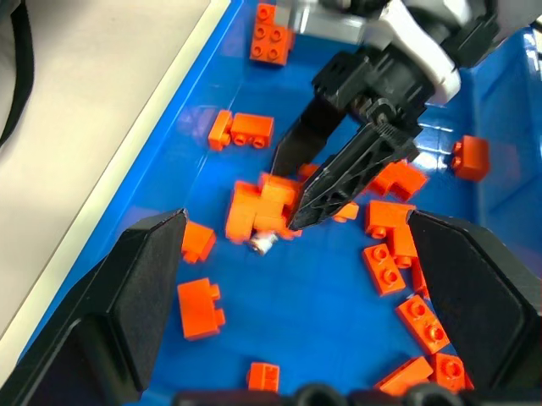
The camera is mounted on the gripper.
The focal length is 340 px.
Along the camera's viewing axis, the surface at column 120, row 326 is 6.0 cm out.
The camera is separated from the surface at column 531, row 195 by 18.5 cm.
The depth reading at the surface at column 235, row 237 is 19.7 cm.
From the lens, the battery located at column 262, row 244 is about 20.3 cm away.
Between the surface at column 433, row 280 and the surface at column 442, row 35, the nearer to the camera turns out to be the surface at column 433, row 280.
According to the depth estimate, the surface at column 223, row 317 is 19.4 cm from the camera.
